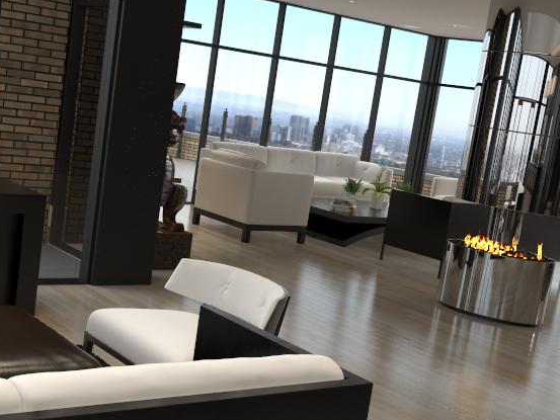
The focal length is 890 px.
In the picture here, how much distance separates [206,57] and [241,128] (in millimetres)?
1096

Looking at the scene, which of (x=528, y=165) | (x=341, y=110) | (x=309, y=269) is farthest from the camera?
(x=341, y=110)

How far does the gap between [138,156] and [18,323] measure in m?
2.99

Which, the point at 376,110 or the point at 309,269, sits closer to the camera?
the point at 309,269

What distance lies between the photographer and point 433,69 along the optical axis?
13812 millimetres

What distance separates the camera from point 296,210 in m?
9.47

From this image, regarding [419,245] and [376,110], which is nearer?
[419,245]

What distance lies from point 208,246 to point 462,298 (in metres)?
2.56

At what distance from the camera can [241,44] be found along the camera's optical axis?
11.7 meters

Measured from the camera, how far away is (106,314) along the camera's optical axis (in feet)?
13.1

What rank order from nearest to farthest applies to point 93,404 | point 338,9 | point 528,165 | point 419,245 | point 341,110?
point 93,404 → point 528,165 → point 419,245 → point 338,9 → point 341,110

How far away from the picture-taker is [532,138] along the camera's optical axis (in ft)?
22.8

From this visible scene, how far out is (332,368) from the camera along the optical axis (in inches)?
97.9

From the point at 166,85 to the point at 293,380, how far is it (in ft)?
14.1

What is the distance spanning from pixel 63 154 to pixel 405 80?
27.4 feet

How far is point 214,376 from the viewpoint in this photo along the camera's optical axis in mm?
2223

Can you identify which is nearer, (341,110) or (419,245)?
(419,245)

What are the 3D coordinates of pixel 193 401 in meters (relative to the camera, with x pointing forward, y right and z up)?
(2.12, -0.21, -0.46)

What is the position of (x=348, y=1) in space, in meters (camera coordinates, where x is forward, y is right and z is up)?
(10.85, 0.81, 2.48)

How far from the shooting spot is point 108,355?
15.6ft

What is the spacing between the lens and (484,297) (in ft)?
23.4

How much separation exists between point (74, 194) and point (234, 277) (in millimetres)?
2363

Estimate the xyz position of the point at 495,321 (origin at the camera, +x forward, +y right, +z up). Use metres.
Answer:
(7.15, 1.69, -0.88)
